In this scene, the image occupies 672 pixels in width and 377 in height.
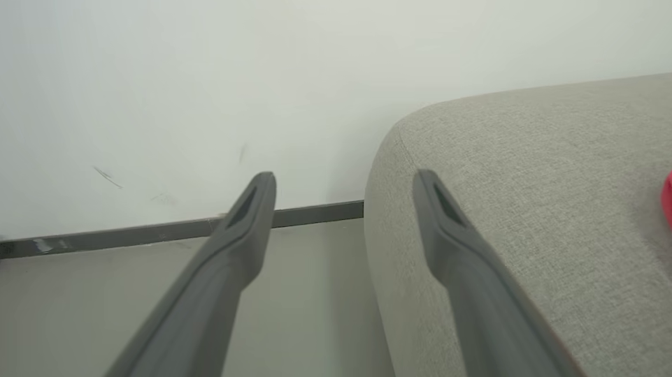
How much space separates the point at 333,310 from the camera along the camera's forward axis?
24.67 inches

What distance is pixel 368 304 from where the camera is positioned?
63.2 centimetres

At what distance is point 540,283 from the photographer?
0.683ft

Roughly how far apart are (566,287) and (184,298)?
0.215 meters

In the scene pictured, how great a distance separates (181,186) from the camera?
72.3 centimetres

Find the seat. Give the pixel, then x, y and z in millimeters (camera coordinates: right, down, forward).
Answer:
(542, 198), at (150, 7, 253)

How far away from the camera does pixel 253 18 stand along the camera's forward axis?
1.817 feet

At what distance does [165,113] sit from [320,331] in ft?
1.600

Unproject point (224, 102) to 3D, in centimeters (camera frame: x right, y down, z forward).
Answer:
(-20.5, -15.8, 62.9)

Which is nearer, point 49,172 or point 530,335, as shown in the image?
point 530,335

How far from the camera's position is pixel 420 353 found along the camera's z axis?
10.89 inches

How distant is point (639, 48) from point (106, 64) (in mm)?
943

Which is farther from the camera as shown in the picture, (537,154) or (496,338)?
(537,154)

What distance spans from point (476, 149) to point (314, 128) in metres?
0.401

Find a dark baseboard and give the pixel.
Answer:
(157, 227)

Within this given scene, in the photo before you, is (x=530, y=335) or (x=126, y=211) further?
(x=126, y=211)

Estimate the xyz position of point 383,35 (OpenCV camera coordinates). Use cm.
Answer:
(8.0, -25.8, 58.8)

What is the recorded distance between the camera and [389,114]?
26.54 inches

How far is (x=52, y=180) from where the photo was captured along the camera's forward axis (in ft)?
2.237
